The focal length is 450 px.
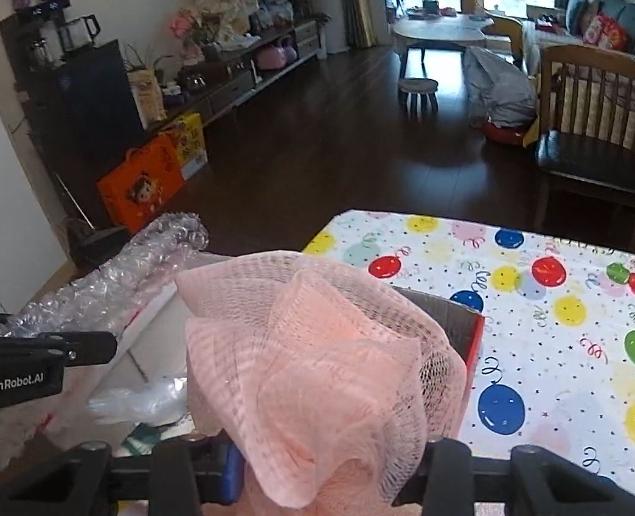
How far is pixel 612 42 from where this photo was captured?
2160mm

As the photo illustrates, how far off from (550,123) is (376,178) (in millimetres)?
911

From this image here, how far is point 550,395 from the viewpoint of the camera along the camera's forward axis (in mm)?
359

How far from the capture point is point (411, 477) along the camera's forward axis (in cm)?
9.1

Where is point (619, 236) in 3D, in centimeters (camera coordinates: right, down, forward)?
(118.4, -12.1, 150.5)

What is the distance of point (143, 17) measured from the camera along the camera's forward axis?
240.7cm

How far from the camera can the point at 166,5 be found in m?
2.56

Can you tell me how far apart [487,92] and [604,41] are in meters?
1.12

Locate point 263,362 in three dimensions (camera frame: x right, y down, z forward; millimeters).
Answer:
(-14, 26, 113)

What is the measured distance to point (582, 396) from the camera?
1.151 ft

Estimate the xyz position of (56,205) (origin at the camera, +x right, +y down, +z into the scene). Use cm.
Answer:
(-132.8, -30.1, 205.3)

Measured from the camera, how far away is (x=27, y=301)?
1666 millimetres

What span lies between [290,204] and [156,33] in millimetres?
1576

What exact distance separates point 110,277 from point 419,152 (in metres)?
2.31

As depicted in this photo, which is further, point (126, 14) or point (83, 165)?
point (126, 14)

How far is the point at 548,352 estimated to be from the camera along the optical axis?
1.299 feet

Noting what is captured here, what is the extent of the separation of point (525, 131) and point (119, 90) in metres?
2.06

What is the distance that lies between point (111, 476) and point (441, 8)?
4691mm

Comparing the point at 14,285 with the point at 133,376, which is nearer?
the point at 133,376

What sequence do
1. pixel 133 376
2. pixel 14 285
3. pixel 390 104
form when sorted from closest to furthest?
1. pixel 133 376
2. pixel 14 285
3. pixel 390 104

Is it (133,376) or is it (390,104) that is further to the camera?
(390,104)

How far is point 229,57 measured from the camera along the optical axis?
9.398 feet

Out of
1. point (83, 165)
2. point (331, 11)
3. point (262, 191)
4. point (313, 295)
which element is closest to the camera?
point (313, 295)
